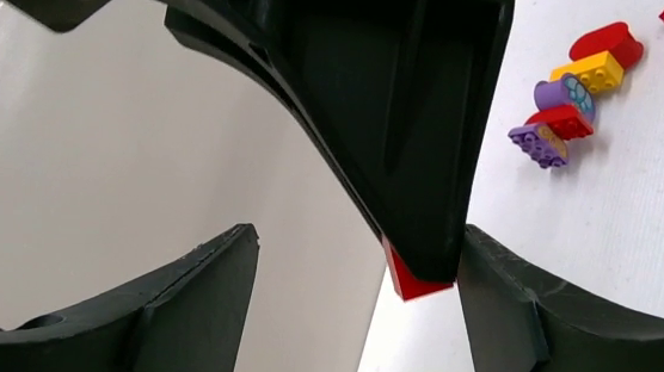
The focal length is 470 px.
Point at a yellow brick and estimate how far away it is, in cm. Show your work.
Location: (598, 72)
Endpoints: (581, 60), (593, 94)
Span in pixels = √((593 - 581)² + (94 - 60)²) = 36 px
Real span ≈ 3.8 cm
Distance from the camera = focal length × real span / span in pixels = 470 × 3.8 / 36 = 49.6 cm
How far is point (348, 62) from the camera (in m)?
0.131
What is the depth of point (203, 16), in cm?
12.6
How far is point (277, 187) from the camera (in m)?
0.618
